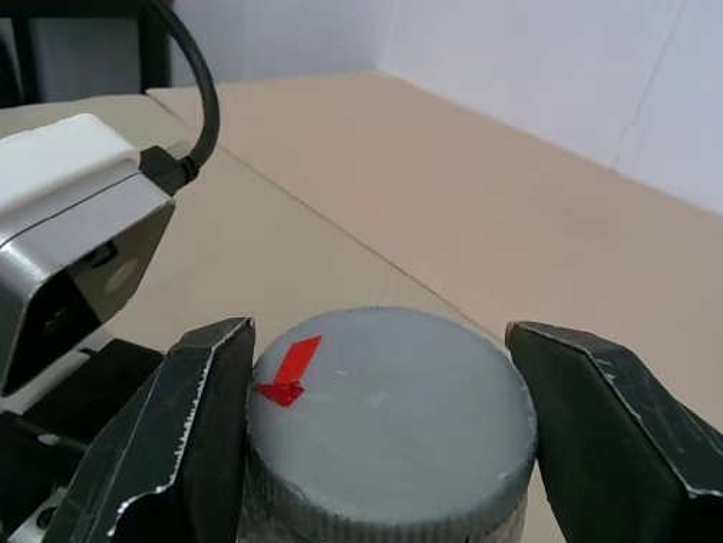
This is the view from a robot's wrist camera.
**How far away from the viewer does the grey lid at (380, 424) sit? Give it in cm.**
8.3cm

**Now find how far point (481, 341) is from the grey lid at (380, 424). Give it in cm.**
2.6cm

**Depth to point (629, 104), please. Give it in cm.**
67.1cm

**Which one is less deep in the scene, point (527, 395) or point (650, 73)?**
point (527, 395)

**Identify the one closer to the camera: point (481, 341) or point (267, 193).**
point (481, 341)

**What's the camera's distance to point (432, 266)? Give it in cm.**
42.5cm

**Find the distance between point (495, 400) and the camera. Give it in cm.**
8.8cm

